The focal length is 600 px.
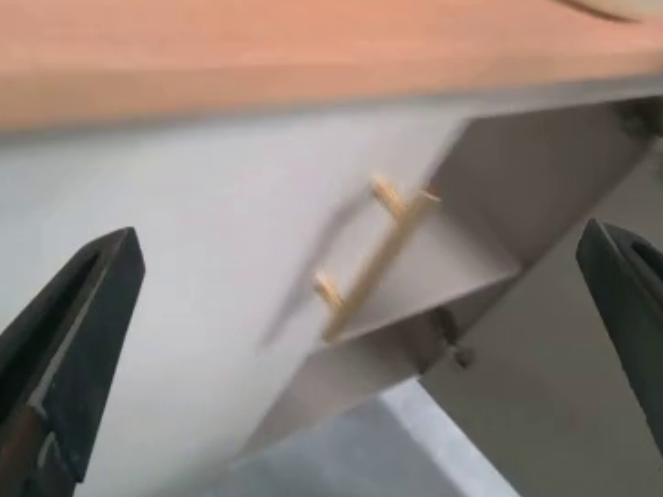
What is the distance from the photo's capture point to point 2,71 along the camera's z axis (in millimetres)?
149

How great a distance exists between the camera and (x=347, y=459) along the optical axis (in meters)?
0.981

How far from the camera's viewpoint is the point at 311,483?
0.929 m

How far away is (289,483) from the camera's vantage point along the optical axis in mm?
913

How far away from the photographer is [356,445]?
100.2 cm

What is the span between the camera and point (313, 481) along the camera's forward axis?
93.2 centimetres
